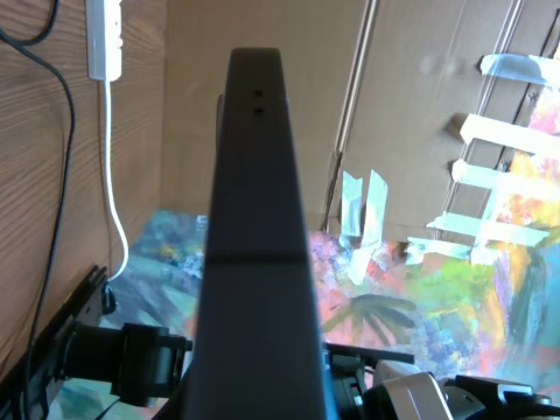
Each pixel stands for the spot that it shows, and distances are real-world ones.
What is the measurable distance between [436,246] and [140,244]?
793 mm

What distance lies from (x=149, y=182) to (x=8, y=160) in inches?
19.74

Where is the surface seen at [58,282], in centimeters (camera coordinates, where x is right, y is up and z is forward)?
(-28.0, -9.2, 45.9)

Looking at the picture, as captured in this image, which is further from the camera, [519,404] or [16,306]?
[16,306]

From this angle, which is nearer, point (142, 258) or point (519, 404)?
point (519, 404)

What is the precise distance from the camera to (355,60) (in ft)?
2.795

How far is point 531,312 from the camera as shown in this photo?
1124 millimetres

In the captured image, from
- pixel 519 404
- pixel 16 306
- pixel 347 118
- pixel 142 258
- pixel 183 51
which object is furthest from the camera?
pixel 142 258

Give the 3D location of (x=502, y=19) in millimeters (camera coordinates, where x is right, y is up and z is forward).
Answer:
(473, 407, 836)

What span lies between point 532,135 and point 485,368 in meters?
0.711

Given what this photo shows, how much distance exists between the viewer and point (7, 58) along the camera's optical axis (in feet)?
1.026

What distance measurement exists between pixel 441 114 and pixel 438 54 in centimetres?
13.5

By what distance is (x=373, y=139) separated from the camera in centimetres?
92.1

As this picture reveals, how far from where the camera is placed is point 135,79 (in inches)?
26.00

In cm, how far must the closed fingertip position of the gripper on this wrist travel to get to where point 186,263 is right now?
97.6

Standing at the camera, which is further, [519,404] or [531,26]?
[531,26]

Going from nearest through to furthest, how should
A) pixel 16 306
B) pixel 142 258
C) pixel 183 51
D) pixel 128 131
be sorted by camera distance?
1. pixel 16 306
2. pixel 128 131
3. pixel 183 51
4. pixel 142 258

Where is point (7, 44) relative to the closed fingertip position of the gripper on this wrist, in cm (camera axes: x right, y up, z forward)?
(-22.9, 17.7, 21.6)

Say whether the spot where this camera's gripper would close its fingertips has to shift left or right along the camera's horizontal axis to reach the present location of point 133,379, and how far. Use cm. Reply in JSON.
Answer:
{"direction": "left", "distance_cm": 2.4}

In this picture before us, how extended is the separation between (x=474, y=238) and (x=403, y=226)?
7.73 inches

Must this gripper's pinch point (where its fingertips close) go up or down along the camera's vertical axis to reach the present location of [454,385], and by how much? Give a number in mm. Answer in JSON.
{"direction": "down", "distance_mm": 108}

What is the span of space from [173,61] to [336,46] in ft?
1.198

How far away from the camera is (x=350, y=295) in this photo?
1.084 metres

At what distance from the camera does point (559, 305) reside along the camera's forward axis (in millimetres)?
1117

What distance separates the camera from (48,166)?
401 millimetres

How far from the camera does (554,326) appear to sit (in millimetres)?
1143

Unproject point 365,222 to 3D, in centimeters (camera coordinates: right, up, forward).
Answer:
(22.0, -3.2, 99.9)
